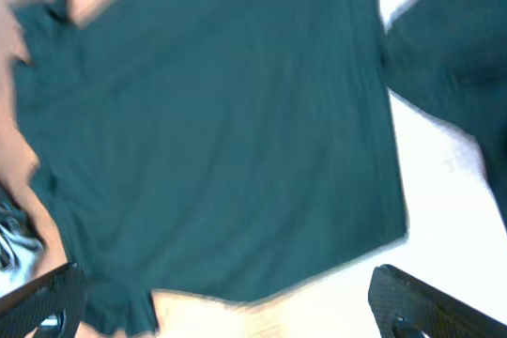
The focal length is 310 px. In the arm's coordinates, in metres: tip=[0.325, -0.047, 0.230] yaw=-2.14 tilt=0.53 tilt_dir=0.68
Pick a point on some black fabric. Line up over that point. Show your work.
Black fabric: at (456, 60)
Where the gripper would land: (348, 147)
Error right in the picture: about 0.072 m
Error up in the picture: about 0.076 m
Picture right, in the arm's axes = (cos(yaw), sin(yaw)) = (cos(-2.14), sin(-2.14)) = (-0.539, -0.842)
Picture up, in the arm's axes = (-sin(yaw), cos(yaw)) = (0.842, -0.539)
Move = error right * picture right + error up * picture up = 0.072 * (-0.539, -0.842) + 0.076 * (0.842, -0.539) = (0.025, -0.102) m
New position = tip + move = (0.325, -0.047) + (0.025, -0.102) = (0.350, -0.149) m
Distance to move = sqrt(0.025^2 + (-0.102)^2) = 0.105 m
Already lined up (within 0.02 m)? 0.105 >= 0.02, so no
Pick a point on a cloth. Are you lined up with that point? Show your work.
Cloth: at (206, 127)
Where the gripper would land: (348, 147)
Error right in the picture: about -0.166 m
Error up in the picture: about 0.008 m
Picture right, in the arm's axes = (cos(yaw), sin(yaw)) = (cos(-2.14), sin(-2.14)) = (-0.539, -0.842)
Picture up, in the arm's axes = (-sin(yaw), cos(yaw)) = (0.842, -0.539)
Move = error right * picture right + error up * picture up = -0.166 * (-0.539, -0.842) + 0.008 * (0.842, -0.539) = (0.096, 0.135) m
New position = tip + move = (0.325, -0.047) + (0.096, 0.135) = (0.421, 0.088) m
Distance to move = sqrt(0.096^2 + 0.135^2) = 0.166 m
Lined up (within 0.02 m)? 0.166 >= 0.02, so no
